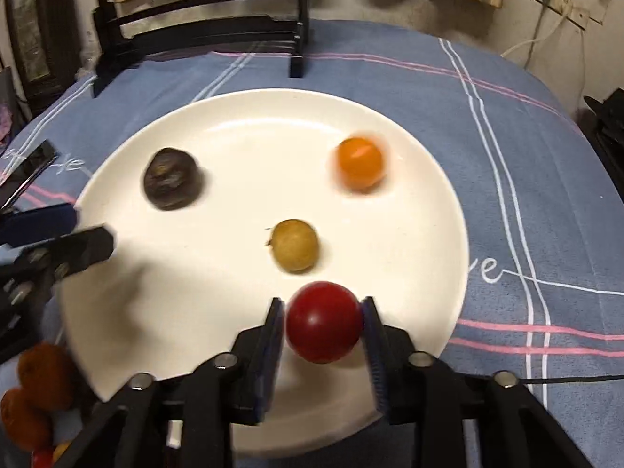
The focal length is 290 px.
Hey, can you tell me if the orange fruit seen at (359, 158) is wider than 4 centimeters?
No.
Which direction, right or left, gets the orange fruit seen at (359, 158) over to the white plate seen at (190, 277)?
left
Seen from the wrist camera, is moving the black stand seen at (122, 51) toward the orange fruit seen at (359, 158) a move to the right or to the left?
right
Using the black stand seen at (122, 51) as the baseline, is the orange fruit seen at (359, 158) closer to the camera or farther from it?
closer
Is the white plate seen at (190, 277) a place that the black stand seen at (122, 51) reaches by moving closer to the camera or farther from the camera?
closer
